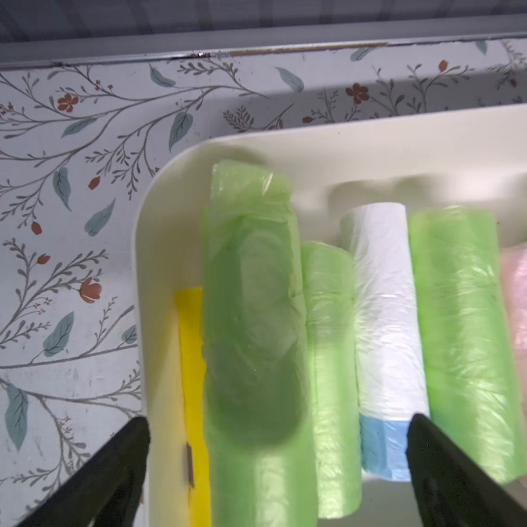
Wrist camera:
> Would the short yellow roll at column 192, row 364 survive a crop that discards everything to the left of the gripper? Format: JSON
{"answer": "no"}
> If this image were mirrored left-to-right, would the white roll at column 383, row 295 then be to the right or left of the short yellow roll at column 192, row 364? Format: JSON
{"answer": "left"}
